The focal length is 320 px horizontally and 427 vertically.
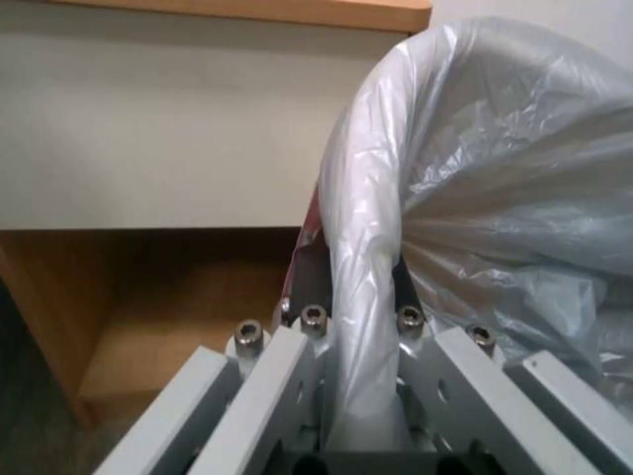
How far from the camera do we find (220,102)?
246 mm

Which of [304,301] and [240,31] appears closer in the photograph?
[304,301]

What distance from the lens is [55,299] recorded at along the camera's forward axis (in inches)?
14.92

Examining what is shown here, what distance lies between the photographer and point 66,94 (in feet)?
0.750

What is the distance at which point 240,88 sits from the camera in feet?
0.797

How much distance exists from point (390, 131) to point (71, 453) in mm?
542

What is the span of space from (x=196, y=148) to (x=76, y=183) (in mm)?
102

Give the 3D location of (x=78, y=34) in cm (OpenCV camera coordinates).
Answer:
(-15.7, -10.0, 21.1)

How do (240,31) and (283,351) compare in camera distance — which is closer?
(283,351)

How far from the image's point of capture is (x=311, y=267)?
0.122 meters

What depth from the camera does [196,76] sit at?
234 millimetres

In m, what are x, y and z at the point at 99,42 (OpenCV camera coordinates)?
(-0.146, -0.097, 0.215)

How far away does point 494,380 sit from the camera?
0.242 ft

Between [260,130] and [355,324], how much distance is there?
0.646ft

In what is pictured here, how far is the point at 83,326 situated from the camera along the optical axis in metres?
0.439

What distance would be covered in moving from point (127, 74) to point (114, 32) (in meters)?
0.021

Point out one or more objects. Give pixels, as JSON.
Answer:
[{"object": "bag", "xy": [369, 217]}]

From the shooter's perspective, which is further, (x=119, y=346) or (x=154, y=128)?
(x=119, y=346)
